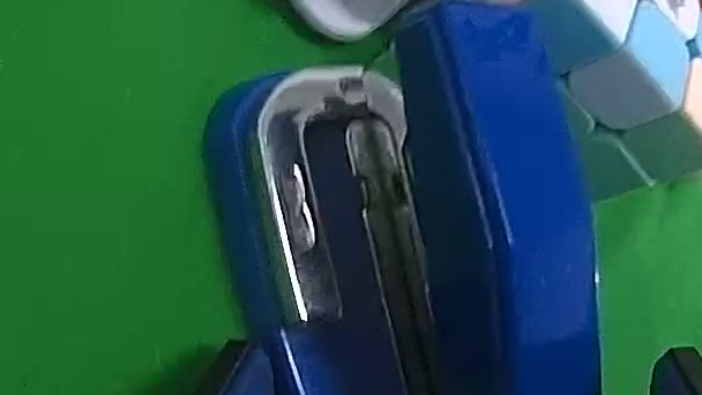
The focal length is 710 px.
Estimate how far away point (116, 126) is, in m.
0.110
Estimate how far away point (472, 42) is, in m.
0.118
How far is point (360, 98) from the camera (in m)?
0.129
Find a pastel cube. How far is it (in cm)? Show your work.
Position in the image: (637, 82)
Endpoints: (594, 119), (679, 35)
Apparent size = √((679 - 594)² + (119 - 35)²) = 120 px
Physical size ≈ 2.5 cm
Distance from the camera = focal length × physical size / apparent size = 710 × 2.5 / 120 = 14.8 cm
